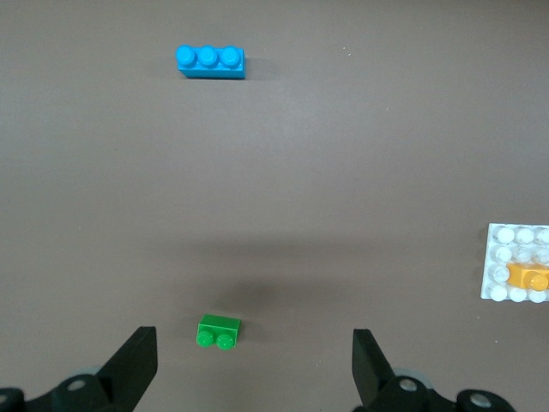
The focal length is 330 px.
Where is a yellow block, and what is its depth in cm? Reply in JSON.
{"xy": [527, 277], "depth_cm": 50.5}
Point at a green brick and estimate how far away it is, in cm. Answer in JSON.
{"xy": [217, 331], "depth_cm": 51.7}
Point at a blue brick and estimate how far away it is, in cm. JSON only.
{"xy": [210, 60], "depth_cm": 46.0}
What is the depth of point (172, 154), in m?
0.526
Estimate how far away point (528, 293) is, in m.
0.532
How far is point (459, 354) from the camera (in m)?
0.565
